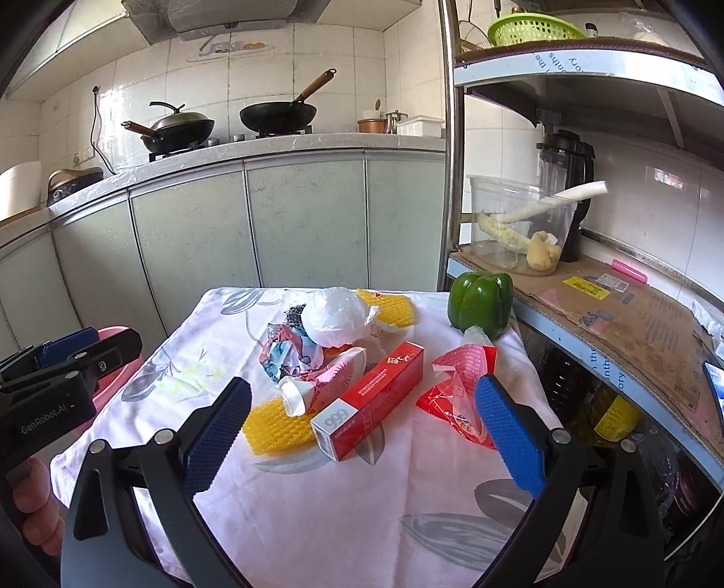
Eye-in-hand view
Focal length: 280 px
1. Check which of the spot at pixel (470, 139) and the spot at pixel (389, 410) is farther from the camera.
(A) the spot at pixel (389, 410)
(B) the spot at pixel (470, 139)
(B)
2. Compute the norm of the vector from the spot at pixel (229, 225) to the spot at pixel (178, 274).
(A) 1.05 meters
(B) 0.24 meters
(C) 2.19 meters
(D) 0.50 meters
(B)
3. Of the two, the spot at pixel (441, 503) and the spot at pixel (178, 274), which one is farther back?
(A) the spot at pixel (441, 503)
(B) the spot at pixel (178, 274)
(B)
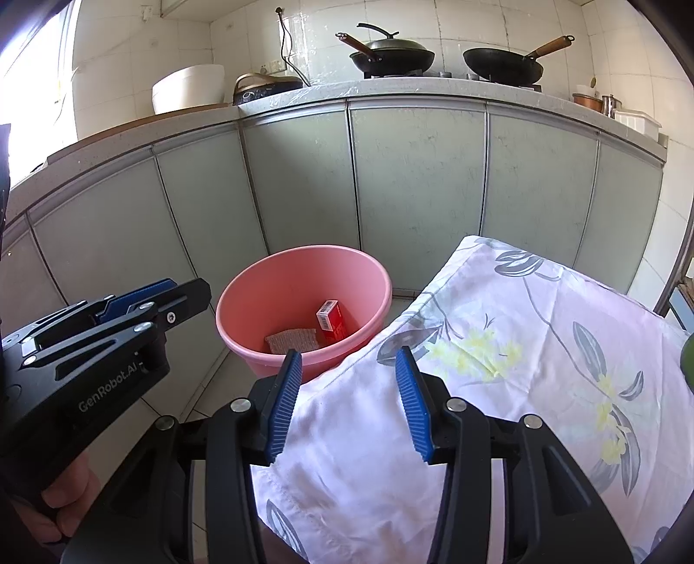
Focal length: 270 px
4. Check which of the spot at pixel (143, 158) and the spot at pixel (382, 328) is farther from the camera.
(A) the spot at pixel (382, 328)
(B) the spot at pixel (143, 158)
(B)
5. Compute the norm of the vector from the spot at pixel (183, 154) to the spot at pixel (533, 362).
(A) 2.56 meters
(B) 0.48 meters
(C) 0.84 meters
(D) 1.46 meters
(C)
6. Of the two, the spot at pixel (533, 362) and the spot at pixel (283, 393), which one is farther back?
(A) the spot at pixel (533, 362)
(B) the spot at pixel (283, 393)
(A)
